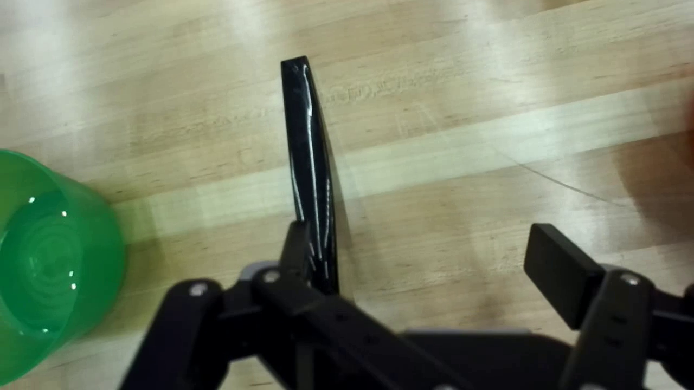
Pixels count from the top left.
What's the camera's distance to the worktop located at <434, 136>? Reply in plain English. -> Somewhere near 220 mm.
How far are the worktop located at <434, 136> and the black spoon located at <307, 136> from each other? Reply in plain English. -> It's about 70 mm.
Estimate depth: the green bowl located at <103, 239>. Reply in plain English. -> The camera is 212 mm from the green bowl located at <103, 239>.
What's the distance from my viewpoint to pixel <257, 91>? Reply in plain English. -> Looks like 239 mm.
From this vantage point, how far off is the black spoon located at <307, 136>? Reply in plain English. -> About 220 mm.
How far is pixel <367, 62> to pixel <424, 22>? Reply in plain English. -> 39 mm or so.
